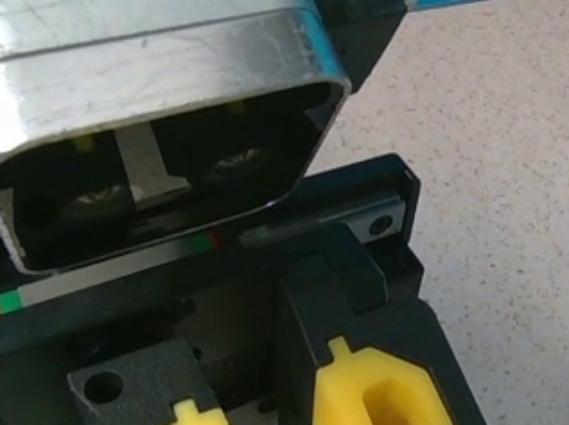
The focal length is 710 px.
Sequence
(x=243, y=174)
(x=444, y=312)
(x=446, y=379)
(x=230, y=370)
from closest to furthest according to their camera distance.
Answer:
1. (x=243, y=174)
2. (x=446, y=379)
3. (x=230, y=370)
4. (x=444, y=312)

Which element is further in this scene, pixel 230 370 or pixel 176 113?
pixel 230 370

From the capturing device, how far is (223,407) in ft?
0.513

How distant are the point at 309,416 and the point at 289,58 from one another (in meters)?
0.078

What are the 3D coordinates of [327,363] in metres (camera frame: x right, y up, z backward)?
(0.008, -0.027, -0.123)

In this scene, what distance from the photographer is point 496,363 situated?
1.350ft

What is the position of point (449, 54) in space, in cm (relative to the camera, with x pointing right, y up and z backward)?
(14.5, 13.9, -61.4)

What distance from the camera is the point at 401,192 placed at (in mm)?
156

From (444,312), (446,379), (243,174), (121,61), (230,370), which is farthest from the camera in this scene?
(444,312)

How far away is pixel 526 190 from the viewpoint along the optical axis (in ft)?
1.639

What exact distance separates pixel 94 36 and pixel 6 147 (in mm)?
15

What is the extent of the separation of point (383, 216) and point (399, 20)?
0.199 feet

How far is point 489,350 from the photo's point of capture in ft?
1.374

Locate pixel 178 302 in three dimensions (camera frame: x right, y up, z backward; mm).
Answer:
(-18, -16, -129)

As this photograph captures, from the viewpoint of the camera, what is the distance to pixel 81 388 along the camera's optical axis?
120 millimetres

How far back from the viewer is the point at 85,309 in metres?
0.126

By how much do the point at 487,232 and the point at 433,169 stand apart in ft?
0.233

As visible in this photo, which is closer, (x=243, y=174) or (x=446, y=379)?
(x=243, y=174)

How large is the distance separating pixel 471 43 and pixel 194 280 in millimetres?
547

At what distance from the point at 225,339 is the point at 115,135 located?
7.2 centimetres

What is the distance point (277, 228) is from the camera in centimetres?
14.4

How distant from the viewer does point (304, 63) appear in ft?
0.266
